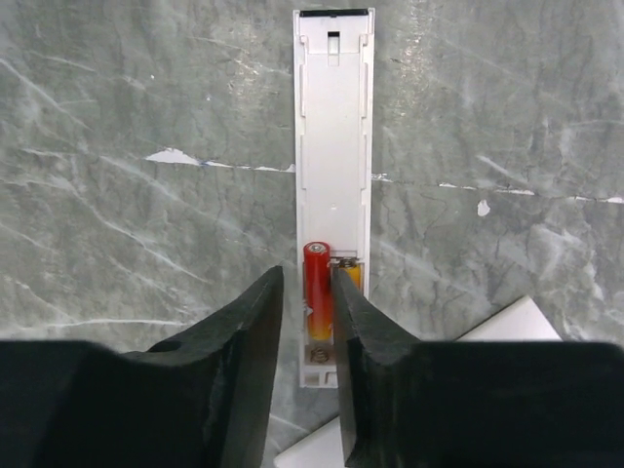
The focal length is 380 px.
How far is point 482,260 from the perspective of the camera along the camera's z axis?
0.564 ft

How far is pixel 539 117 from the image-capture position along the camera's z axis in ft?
0.52

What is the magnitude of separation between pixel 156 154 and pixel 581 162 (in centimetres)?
18.5

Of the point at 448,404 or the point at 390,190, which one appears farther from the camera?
the point at 390,190

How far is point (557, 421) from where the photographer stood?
30 mm

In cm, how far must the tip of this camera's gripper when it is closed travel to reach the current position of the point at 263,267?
3.7

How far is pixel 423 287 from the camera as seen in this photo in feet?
0.58

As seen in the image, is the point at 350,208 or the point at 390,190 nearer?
the point at 350,208

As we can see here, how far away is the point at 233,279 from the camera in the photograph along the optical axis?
18.2cm

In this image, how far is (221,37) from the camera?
160 millimetres

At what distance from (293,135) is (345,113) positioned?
0.03 metres

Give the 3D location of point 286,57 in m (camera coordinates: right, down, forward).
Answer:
(-0.014, -0.073, 0.160)

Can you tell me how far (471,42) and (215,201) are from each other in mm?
127

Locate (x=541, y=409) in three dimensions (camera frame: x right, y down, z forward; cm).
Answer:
(1.8, 1.4, 3.0)

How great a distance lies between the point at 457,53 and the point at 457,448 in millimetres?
162

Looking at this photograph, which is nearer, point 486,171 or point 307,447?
point 486,171

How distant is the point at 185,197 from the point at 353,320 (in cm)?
11.4

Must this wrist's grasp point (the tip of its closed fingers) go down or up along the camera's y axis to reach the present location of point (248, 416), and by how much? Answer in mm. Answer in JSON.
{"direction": "down", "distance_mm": 24}

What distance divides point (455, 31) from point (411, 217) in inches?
3.06

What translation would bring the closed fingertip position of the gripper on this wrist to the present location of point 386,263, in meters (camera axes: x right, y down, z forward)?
(0.036, -0.004, 0.026)

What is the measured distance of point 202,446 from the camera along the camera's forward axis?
0.210 ft

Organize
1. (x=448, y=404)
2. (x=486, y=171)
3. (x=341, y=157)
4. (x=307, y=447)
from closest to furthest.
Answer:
(x=448, y=404), (x=341, y=157), (x=486, y=171), (x=307, y=447)

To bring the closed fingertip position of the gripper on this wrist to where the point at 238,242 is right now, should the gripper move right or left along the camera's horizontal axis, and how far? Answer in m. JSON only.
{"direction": "left", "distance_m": 0.032}

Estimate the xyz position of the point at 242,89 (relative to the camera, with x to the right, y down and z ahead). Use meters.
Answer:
(-0.033, -0.061, 0.164)

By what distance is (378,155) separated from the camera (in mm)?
166

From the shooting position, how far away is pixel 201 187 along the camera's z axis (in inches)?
6.85

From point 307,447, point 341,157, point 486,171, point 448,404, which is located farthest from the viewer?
point 307,447
